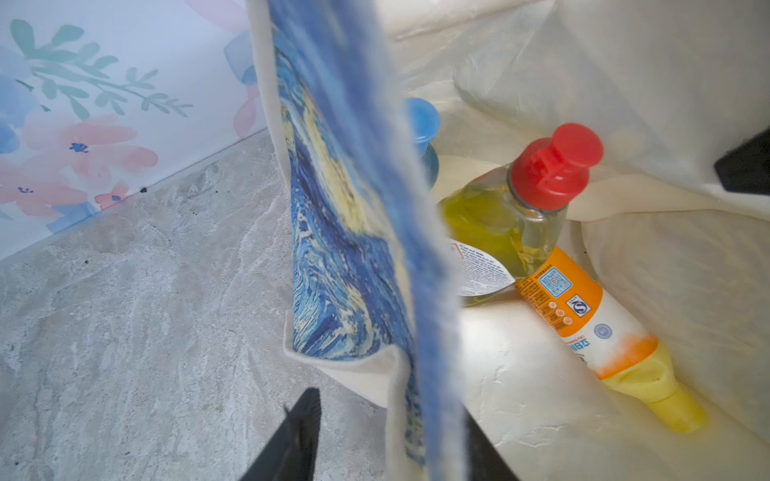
Laying a cloth over one half of the frame, right or left, which half leaves the yellow cap located at [680, 411] uncovered? -> Left
Counting objects from the left edge of the photo, would the red cap located at [549, 171] be counted before the yellow cap located at [680, 411]? -> Yes
Someone says the red cap located at [549, 171] is farther from the camera than the orange dish soap bottle located at [624, 354]. Are they right? -> No
Which would a lidar pulse from the camera bounce back from sooner: the orange dish soap bottle located at [624, 354] or the red cap located at [549, 171]? -> The red cap
